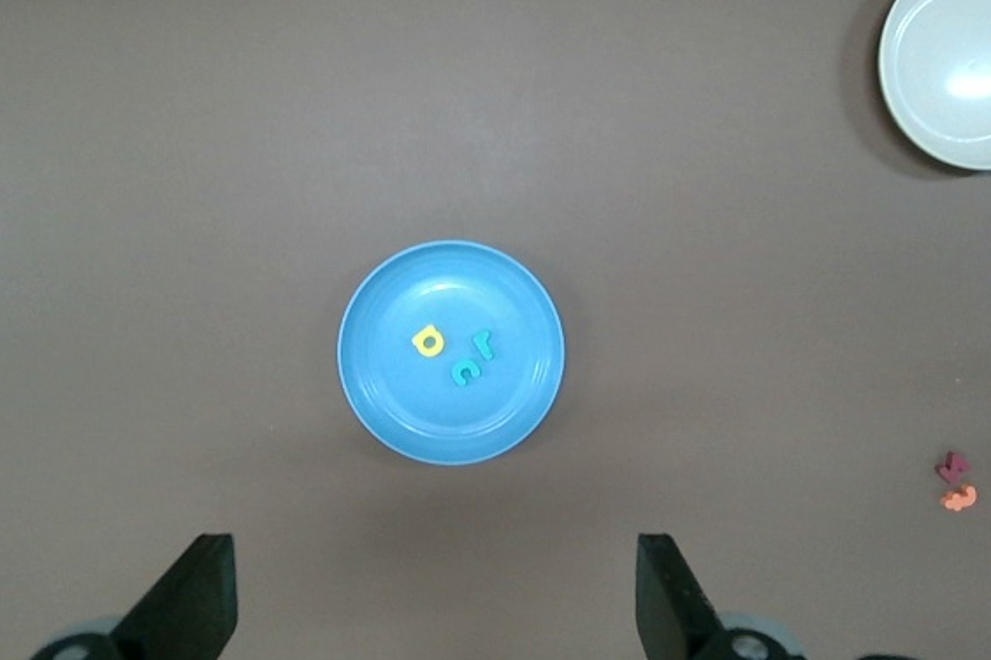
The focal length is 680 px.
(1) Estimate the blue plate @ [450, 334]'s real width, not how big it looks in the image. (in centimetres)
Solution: Roughly 19.7cm.
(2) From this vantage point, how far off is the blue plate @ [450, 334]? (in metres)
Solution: Roughly 0.615m.
